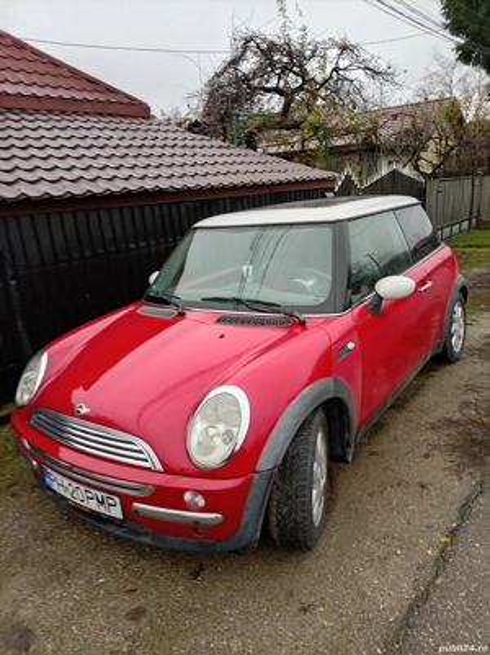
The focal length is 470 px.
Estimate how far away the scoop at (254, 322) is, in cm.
229.8
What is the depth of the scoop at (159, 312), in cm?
269.8
